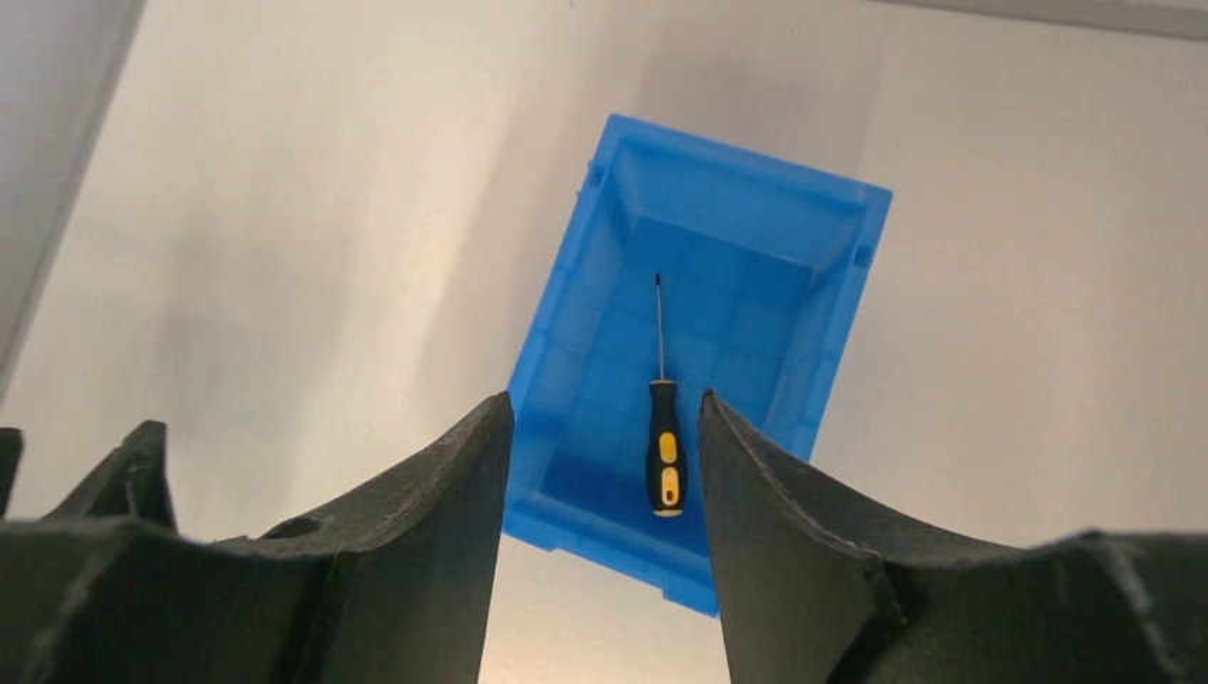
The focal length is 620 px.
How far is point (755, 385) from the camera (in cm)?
40.5
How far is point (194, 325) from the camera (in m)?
0.463
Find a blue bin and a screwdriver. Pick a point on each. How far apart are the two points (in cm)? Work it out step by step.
Blue bin: at (752, 228), depth ≈ 38.3 cm
Screwdriver: at (664, 452), depth ≈ 38.3 cm
Difference in the image plane ≈ 15.0 cm
Depth difference = 38.3 − 38.3 = 0.0 cm
Straight-line distance = √(difference in the image plane² + depth difference²) = √(15.0² + 0.0²) = 15.0 cm
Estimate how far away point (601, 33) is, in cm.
45.9
